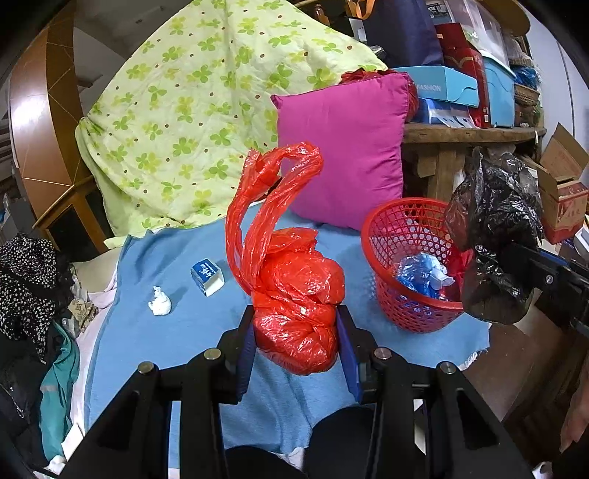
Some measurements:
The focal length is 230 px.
Locate the red basket and estimate the distance from the camera (mm). (x=383, y=236), 383 mm
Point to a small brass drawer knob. I don't see the small brass drawer knob anywhere in the frame.
Camera distance of the knotted bag seen at (x=298, y=295) in mm? Answer in a sentence. The camera's distance to the knotted bag seen at (x=298, y=295) comes out to 105 mm.
Distance from the tissue wad seen at (x=160, y=301) to the point at (x=375, y=66) in mm? Answer in a sentence. The tissue wad seen at (x=160, y=301) lies at a distance from the point at (x=375, y=66) of about 924 mm.
What depth does the camera see the point at (x=404, y=139) at in mm? Answer in a sentence. By my estimate, the point at (x=404, y=139) is 419 mm from the camera.
How far is the point at (x=391, y=270) from me, looking through this camera in mm? Answer in a sentence. From where the picture was taken, the point at (x=391, y=270) is about 421 mm away.
